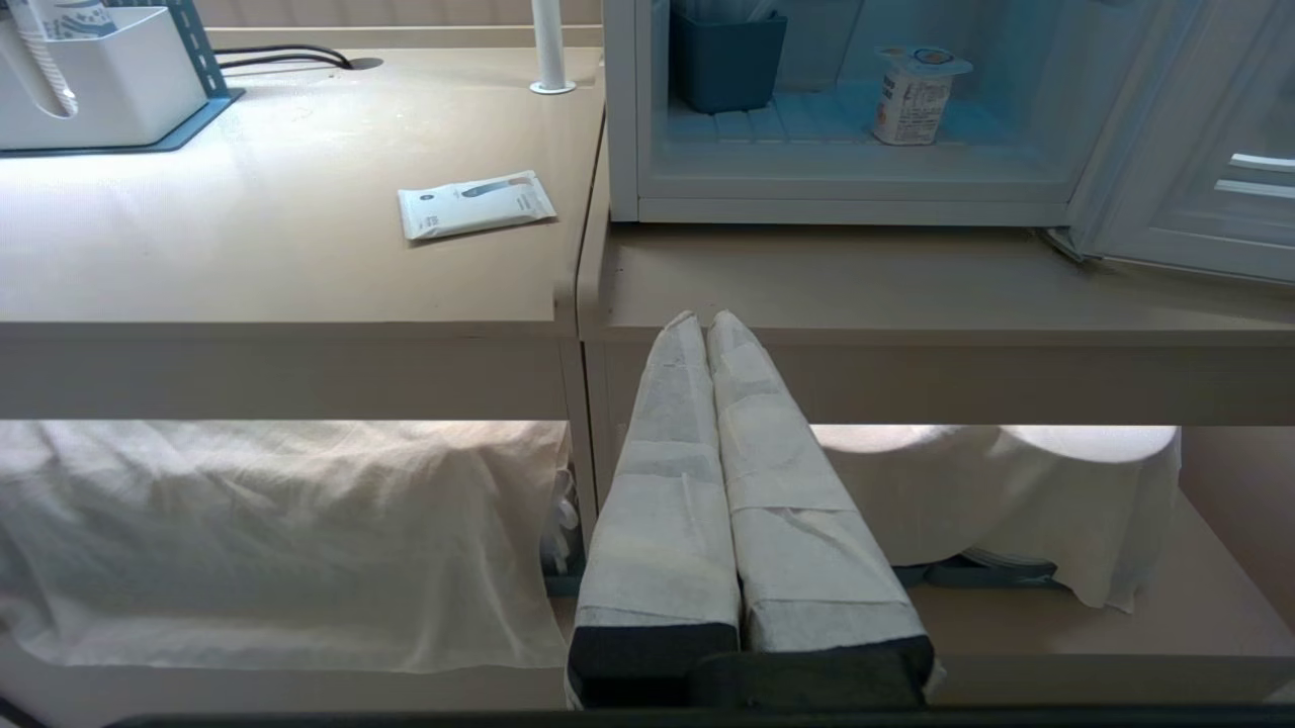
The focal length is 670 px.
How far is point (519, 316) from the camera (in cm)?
45.0
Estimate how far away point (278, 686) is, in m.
0.819
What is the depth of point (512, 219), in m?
0.544
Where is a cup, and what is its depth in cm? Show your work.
Location: (916, 92)
Endpoints: (920, 145), (925, 48)
Size in pixels = √((925 − 920)² + (145 − 48)²) = 97 px
Real size ≈ 7.3 cm
Depth = focal length × real size / size in pixels = 670 × 7.3 / 97 = 50.4 cm
